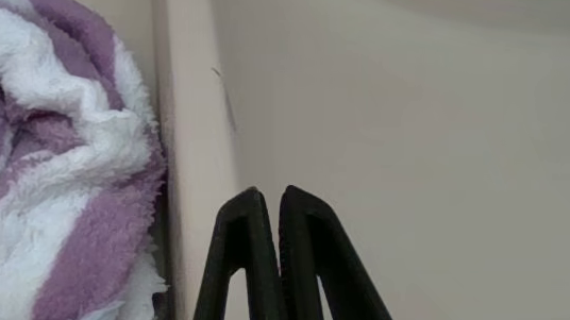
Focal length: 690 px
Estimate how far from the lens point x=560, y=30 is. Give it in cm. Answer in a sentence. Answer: In camera coordinates, point x=560, y=30 has a depth of 45.7 cm.
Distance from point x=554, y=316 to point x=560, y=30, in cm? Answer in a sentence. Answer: The vector from point x=560, y=30 to point x=554, y=316 has a length of 21.4 cm.
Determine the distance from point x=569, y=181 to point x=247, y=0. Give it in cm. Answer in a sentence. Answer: Going straight from point x=569, y=181 to point x=247, y=0 covers 19.1 cm.
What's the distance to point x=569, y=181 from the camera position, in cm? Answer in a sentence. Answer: Point x=569, y=181 has a depth from the camera of 37.2 cm.
